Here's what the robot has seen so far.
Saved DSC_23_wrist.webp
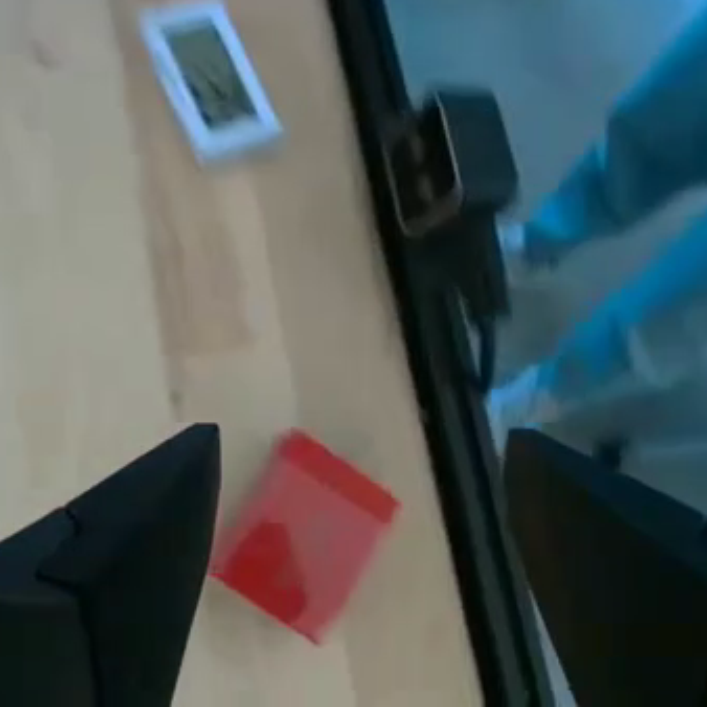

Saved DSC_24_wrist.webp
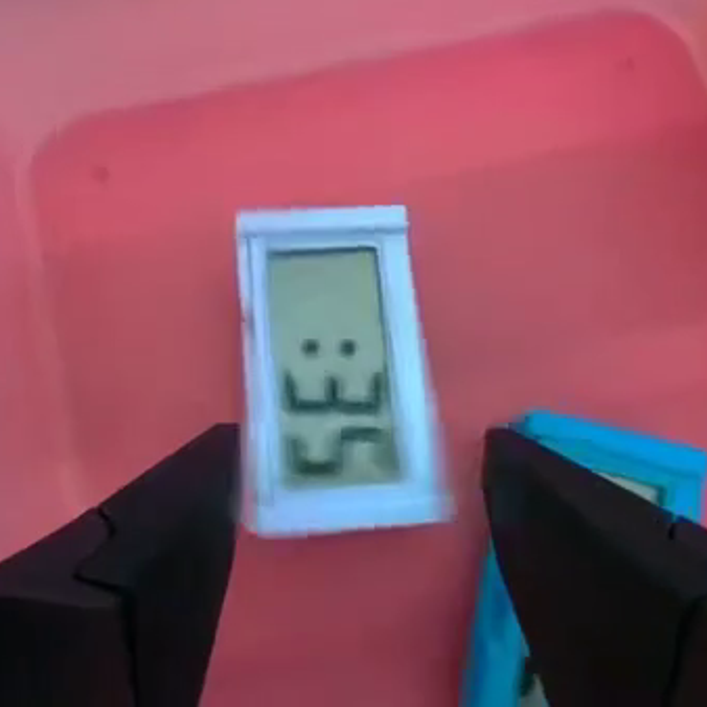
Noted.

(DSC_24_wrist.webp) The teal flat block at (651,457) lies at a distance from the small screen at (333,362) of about 2.4 inches.
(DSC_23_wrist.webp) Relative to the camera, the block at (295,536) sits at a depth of 8.6 inches.
